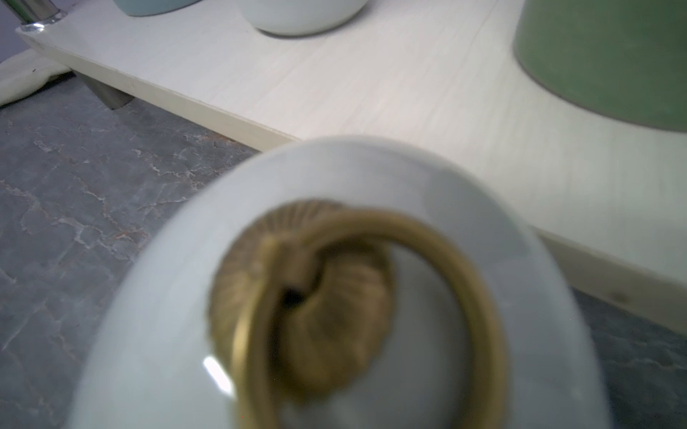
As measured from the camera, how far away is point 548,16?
71 mm

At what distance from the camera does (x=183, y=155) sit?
18.4cm

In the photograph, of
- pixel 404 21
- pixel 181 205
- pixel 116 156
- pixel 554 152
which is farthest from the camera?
pixel 116 156

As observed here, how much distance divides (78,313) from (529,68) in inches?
9.05

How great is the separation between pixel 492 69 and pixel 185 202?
0.590 ft

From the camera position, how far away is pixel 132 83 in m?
0.126

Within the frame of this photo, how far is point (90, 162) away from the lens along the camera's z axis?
0.193 m

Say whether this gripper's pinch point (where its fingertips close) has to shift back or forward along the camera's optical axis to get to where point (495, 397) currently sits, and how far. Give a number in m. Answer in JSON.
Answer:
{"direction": "back", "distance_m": 0.061}

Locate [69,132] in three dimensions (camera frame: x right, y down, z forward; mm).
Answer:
(-253, -66, 220)

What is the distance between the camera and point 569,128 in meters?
0.068

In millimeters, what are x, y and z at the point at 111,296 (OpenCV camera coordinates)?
(-126, 44, 129)

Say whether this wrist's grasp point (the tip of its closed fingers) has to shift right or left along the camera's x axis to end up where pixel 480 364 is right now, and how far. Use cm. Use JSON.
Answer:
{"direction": "right", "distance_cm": 2.0}

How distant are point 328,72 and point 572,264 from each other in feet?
0.323

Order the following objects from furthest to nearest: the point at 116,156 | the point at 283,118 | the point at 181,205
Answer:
the point at 116,156
the point at 181,205
the point at 283,118

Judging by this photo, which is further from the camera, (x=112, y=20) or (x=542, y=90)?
(x=112, y=20)

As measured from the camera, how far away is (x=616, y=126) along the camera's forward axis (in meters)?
0.066

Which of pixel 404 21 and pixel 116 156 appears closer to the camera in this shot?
pixel 404 21

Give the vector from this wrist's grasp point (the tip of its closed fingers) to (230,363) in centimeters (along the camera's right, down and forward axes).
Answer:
(-1.8, -2.9, -5.9)

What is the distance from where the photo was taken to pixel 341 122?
82 mm

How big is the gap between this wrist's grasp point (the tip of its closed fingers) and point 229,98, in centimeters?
10.5

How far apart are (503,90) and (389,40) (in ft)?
0.176

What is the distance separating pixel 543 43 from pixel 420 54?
0.040m

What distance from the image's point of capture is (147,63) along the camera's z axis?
0.413 ft

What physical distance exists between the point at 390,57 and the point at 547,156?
0.067 meters

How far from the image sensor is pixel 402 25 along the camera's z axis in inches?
4.43

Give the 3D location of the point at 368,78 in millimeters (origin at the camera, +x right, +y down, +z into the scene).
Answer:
(9, -47, 94)

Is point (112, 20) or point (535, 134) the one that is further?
point (112, 20)
